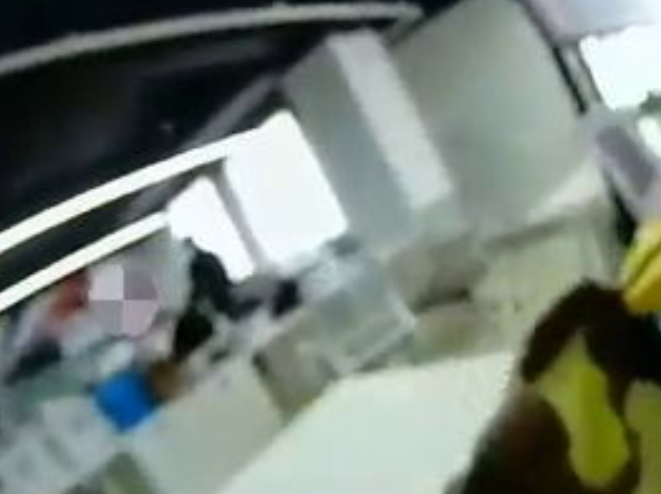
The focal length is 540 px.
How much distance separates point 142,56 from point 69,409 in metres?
2.558

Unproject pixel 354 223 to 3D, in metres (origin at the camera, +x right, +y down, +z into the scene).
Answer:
(0.228, -0.232, 5.182)

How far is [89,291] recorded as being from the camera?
7.345 m

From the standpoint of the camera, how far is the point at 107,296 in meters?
5.208

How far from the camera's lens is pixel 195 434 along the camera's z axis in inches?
95.15

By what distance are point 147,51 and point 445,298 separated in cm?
286.9

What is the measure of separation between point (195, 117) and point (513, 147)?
3.223m

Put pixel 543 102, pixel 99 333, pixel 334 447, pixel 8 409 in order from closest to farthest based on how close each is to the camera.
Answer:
pixel 334 447 → pixel 543 102 → pixel 8 409 → pixel 99 333

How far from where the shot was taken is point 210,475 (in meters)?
2.396

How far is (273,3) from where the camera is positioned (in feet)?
12.897

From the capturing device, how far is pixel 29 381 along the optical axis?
18.595 ft

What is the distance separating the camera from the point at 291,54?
4.875 meters

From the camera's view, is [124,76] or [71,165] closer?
[124,76]

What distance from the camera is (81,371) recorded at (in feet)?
20.176

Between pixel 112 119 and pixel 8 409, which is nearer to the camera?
pixel 112 119

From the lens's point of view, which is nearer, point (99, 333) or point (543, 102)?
point (543, 102)

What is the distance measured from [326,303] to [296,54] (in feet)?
9.632

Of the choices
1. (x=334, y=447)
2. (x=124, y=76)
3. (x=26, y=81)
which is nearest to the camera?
(x=334, y=447)

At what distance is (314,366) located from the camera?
2.695 meters

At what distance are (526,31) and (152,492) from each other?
16.058ft

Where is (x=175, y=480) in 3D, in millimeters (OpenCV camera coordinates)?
(-767, 1057, 2282)

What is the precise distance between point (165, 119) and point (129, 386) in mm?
3138

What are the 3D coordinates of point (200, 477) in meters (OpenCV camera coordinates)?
(-0.660, 1.075, 2.360)
